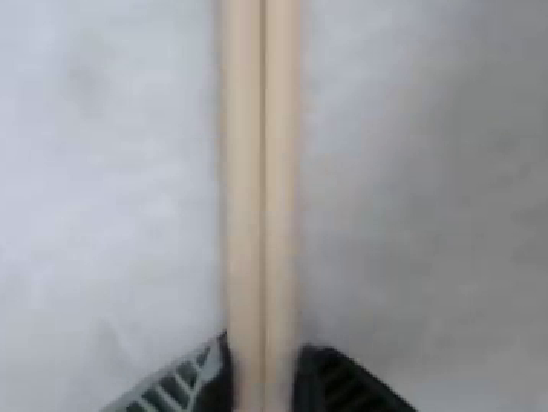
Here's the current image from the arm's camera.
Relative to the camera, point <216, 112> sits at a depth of 109 mm.
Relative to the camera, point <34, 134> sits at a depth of 110 mm.
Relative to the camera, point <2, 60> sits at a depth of 107 mm.
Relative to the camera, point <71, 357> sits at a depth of 120 mm.
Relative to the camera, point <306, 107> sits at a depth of 108 mm.
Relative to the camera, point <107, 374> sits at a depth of 120 mm.
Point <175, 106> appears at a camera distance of 108 mm.
